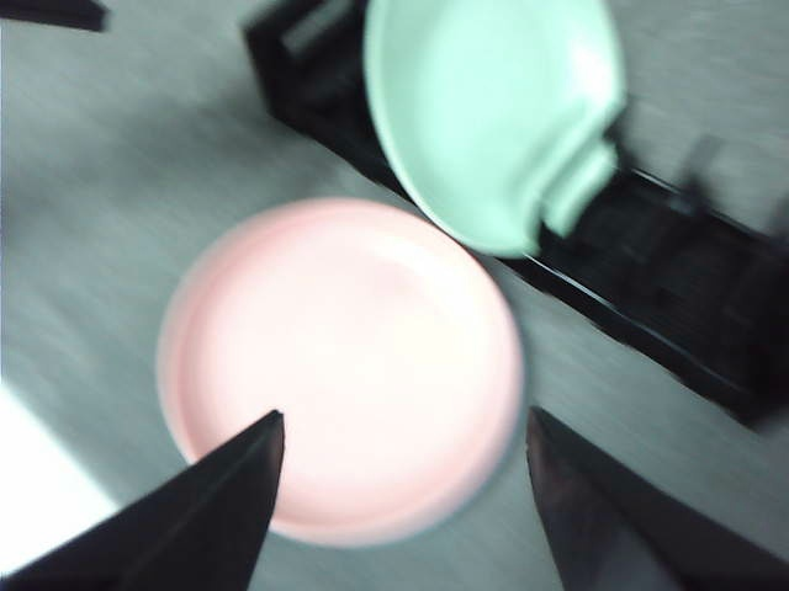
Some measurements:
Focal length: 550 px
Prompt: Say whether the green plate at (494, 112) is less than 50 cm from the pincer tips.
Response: yes

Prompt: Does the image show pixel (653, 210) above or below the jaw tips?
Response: above

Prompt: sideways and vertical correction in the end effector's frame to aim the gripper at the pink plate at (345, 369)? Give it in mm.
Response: 37 to the left, then 98 down

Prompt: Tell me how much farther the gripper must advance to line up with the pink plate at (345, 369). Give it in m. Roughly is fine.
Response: 0.20

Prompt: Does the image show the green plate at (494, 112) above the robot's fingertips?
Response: yes

